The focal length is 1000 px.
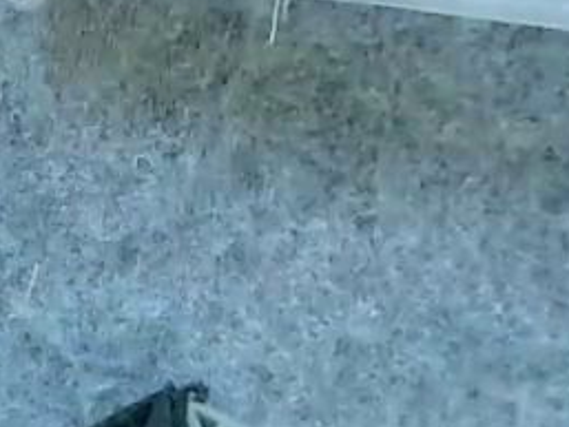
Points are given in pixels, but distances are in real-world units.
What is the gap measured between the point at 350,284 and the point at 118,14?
5.2 cm

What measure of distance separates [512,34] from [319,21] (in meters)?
0.025

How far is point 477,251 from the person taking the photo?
0.432ft

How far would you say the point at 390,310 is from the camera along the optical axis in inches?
5.23

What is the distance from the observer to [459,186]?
0.133m

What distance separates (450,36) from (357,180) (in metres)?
0.022

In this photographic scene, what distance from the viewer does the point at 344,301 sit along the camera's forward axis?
0.441 ft

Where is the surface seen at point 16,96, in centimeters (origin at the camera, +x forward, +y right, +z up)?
(14.9, -4.0, 1.8)

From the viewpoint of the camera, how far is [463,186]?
0.133 m

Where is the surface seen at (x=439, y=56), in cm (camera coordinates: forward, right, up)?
(13.6, 2.0, 2.1)

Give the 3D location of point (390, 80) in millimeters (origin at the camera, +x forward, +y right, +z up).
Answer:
(137, 14, 18)

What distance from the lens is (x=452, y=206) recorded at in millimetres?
133

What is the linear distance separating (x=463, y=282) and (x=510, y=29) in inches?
1.31

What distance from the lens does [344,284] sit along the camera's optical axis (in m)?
0.135

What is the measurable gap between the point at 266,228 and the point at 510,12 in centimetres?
4.2

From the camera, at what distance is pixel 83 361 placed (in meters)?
0.141

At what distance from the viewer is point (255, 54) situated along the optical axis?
5.55 inches
